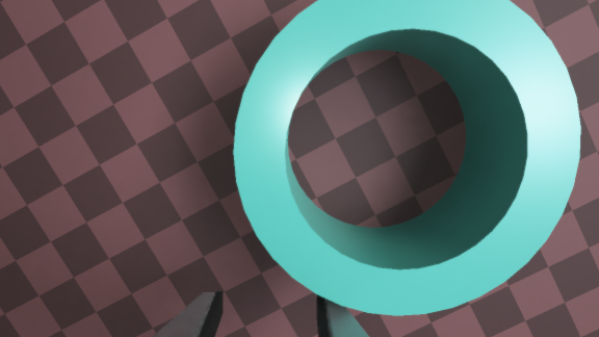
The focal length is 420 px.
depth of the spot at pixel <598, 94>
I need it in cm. The camera is 17.7 cm from the spot at pixel <598, 94>.
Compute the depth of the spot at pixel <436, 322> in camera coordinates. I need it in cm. 19.2 cm.
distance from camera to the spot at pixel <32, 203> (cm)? About 18.2 cm.
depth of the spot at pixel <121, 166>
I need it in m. The depth is 0.180 m.
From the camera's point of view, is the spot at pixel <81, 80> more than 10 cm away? Yes
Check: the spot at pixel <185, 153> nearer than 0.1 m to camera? No
